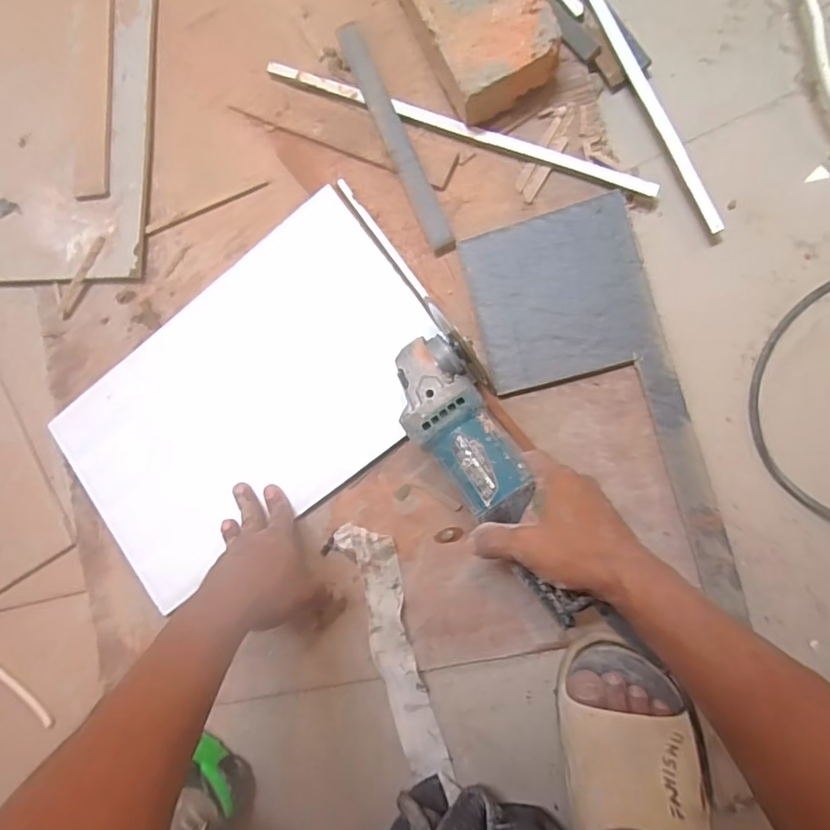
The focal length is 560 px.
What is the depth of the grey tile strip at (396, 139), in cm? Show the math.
Edge pixels: (343, 24), (447, 251)
Real size ≈ 23.7 cm
Apparent size = √((447 - 343)² + (251 - 24)²) = 250 px
Distance from the camera = focal length · real size / apparent size = 560 · 23.7 / 250 = 53.1 cm
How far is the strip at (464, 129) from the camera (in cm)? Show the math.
Edge pixels: (267, 68), (659, 193)
Real size ≈ 38.6 cm
Apparent size = √((659 - 267)² + (193 - 68)²) = 411 px
Distance from the camera = focal length · real size / apparent size = 560 · 38.6 / 411 = 52.6 cm
